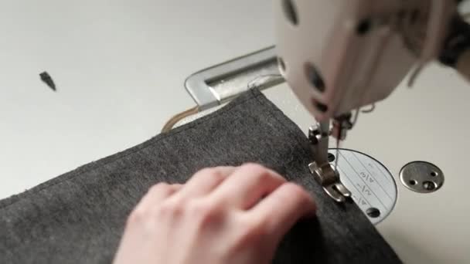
real length of the presser foot: 31 mm
the presser foot breadth: 12 mm
the beige cord seen at (179, 118) span across: 5 mm
